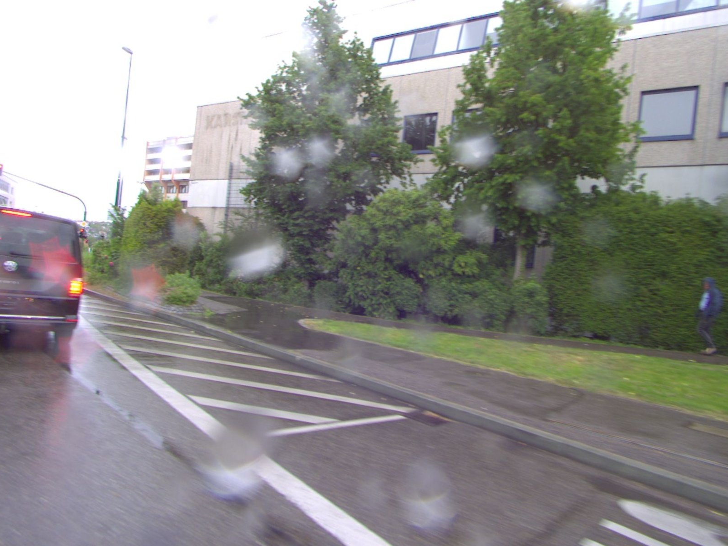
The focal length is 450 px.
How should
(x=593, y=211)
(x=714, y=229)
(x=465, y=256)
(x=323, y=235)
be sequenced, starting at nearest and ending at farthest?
(x=714, y=229)
(x=593, y=211)
(x=465, y=256)
(x=323, y=235)

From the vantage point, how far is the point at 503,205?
14.0 metres

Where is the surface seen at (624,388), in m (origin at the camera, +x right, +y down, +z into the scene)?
(4.61, 1.98, 7.91)

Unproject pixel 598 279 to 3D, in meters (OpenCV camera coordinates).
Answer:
(6.61, 0.18, 12.67)

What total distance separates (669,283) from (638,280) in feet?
2.31

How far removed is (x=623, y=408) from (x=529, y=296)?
7.07 m

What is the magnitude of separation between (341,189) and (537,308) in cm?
788

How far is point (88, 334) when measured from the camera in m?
8.26

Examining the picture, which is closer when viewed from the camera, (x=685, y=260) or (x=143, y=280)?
(x=685, y=260)

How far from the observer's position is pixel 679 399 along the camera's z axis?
747 centimetres

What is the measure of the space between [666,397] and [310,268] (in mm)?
13761

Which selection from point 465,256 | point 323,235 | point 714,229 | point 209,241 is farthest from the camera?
point 209,241

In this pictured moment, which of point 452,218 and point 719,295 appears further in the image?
point 452,218

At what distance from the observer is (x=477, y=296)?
47.9 ft

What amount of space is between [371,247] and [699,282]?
31.6ft

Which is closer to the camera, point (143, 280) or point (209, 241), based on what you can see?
point (143, 280)

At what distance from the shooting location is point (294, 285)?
19.2m

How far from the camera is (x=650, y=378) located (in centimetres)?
851

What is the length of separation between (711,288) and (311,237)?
520 inches

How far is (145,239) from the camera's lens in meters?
14.4

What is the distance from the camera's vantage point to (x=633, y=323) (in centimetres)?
1225

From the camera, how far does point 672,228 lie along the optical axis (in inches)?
472

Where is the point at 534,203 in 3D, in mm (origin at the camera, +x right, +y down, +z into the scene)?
(5014, -1959, 13250)
